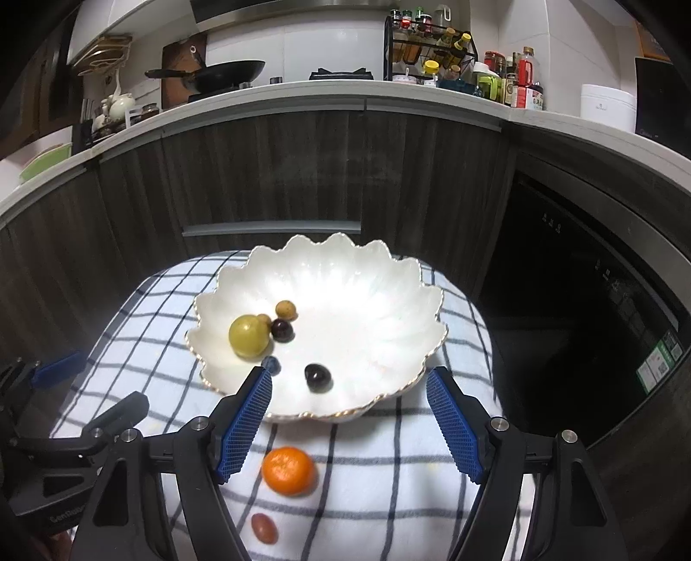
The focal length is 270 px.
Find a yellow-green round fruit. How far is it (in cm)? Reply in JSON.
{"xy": [248, 334], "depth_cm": 27.1}
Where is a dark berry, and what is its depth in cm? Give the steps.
Location: (318, 376)
Opposite edges: (315, 363), (321, 392)
Size in the image = √((321 − 315)² + (392 − 363)²) = 30 px
True size ≈ 3.0 cm
Depth = focal length × true size / size in the image = 270 × 3.0 / 30 = 27.0 cm
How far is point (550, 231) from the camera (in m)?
0.429
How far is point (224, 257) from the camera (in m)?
0.474
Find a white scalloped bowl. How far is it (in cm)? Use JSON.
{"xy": [368, 322], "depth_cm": 34.4}
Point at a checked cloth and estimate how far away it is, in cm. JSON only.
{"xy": [392, 497], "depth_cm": 17.7}
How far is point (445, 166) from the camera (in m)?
0.598
